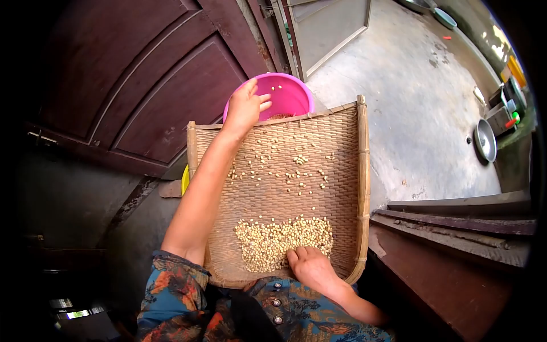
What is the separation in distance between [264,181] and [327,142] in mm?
179

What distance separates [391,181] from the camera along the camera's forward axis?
2.581 feet

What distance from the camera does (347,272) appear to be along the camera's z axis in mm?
303

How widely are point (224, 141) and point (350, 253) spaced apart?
0.327 m

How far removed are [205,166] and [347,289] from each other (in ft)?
1.112

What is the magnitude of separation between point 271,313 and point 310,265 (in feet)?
0.406

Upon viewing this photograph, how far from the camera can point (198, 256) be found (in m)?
0.260

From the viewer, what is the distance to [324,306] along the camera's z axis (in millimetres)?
197

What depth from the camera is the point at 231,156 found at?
0.288 meters

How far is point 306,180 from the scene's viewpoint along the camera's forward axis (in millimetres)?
408

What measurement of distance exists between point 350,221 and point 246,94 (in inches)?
12.60

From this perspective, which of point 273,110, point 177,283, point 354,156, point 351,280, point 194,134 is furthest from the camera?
point 273,110

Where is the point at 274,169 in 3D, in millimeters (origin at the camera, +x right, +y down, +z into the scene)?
(-2, -4, 423)

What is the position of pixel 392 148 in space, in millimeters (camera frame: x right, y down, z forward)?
(675, -127, 846)

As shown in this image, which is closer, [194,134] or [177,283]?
[177,283]

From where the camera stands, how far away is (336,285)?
26.1cm

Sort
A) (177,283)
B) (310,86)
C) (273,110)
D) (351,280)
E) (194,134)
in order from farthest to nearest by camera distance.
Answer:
1. (310,86)
2. (273,110)
3. (194,134)
4. (351,280)
5. (177,283)

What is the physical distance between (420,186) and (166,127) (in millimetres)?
1357

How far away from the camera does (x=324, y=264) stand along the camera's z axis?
11.50 inches

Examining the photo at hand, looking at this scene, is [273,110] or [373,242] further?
[273,110]

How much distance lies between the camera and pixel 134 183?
2.898ft

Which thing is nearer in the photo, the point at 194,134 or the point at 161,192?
the point at 194,134

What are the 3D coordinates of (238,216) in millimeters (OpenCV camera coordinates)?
(-94, 116, 428)
